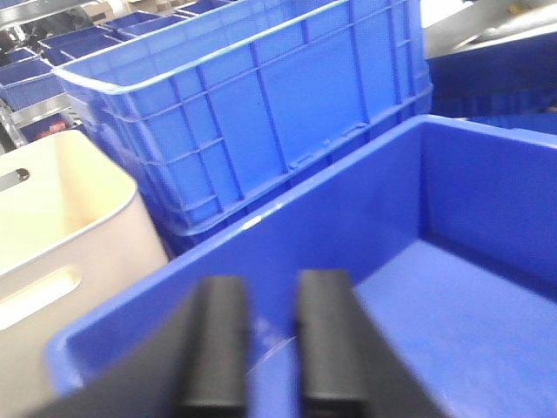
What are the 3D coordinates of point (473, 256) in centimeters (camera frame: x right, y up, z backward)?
(25.0, -8.0, -52.8)

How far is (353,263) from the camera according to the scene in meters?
0.52

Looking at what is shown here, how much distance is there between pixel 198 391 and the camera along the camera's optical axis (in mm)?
72

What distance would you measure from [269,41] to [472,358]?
37.2 cm

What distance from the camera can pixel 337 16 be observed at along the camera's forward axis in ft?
1.57

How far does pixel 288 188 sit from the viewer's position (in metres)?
0.51

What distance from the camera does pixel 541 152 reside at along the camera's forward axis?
16.17 inches

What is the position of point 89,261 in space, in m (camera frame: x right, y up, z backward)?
(-0.159, -0.063, -0.384)

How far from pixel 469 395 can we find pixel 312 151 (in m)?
0.29

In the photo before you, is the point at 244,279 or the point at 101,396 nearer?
the point at 101,396

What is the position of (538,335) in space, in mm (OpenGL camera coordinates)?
(263, -141, -419)

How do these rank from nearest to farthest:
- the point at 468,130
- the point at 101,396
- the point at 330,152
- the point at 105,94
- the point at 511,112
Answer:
the point at 101,396 → the point at 105,94 → the point at 468,130 → the point at 330,152 → the point at 511,112

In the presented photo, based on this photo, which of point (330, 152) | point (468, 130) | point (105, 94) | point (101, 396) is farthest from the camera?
point (330, 152)

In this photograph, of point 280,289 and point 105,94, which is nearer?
point 105,94

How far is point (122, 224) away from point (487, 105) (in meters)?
0.58

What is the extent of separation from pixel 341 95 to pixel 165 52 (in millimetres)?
318

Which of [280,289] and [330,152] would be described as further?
[330,152]

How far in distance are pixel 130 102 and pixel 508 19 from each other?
101.2cm

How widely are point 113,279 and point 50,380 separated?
0.340 feet

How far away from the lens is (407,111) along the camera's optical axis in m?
0.60

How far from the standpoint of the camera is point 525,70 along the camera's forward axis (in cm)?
60.5

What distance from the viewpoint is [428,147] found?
0.52 m

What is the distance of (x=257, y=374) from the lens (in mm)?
465
